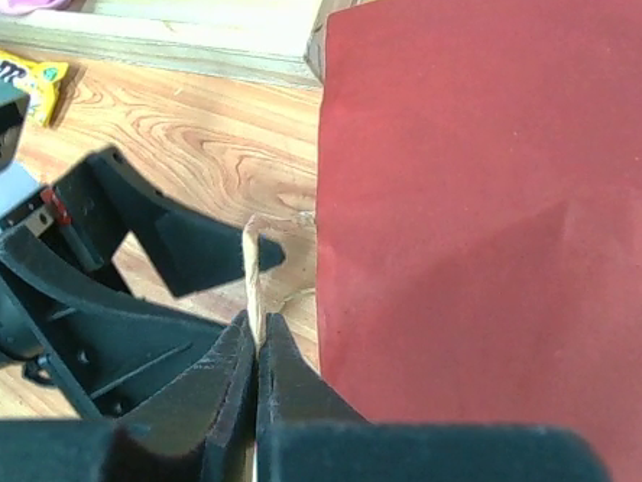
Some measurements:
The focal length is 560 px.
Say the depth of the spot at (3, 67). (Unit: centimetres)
52.2 cm
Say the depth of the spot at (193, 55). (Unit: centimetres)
42.8 cm
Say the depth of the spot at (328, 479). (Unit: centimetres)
3.1 cm
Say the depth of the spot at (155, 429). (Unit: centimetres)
7.1 cm
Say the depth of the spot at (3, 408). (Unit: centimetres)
46.0 cm
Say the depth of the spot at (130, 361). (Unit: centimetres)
22.9 cm
